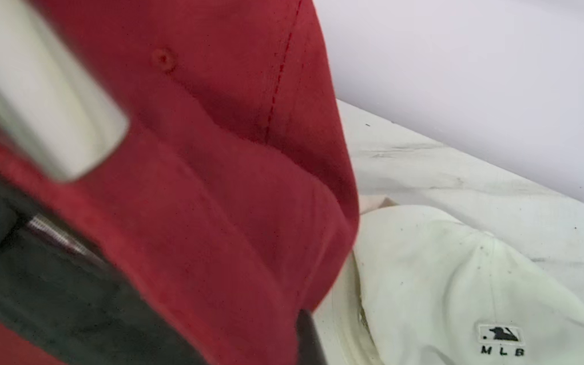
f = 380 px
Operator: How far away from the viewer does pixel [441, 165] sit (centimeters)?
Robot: It's 50.4 cm away.
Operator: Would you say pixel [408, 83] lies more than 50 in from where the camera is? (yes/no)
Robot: No.
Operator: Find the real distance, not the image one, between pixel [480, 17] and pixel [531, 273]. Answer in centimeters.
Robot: About 25.8 cm apart.
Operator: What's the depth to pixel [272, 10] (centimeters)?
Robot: Estimated at 11.6 cm.
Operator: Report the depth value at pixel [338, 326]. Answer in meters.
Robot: Looks like 0.283 m.
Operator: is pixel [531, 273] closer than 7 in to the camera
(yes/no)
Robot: No.
